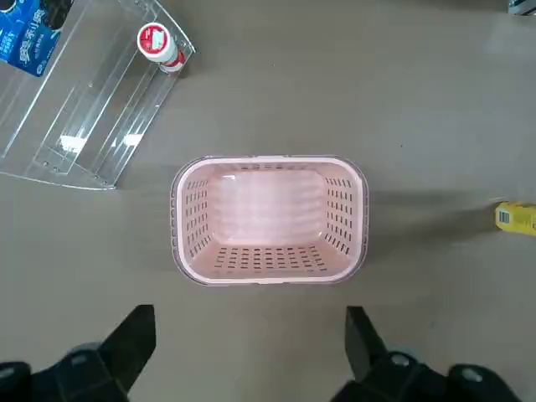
tool-frame planar gripper move to the blue carton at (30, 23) - Left 277 millimeters and up 235 millimeters
the blue carton observed depth - 380 millimeters
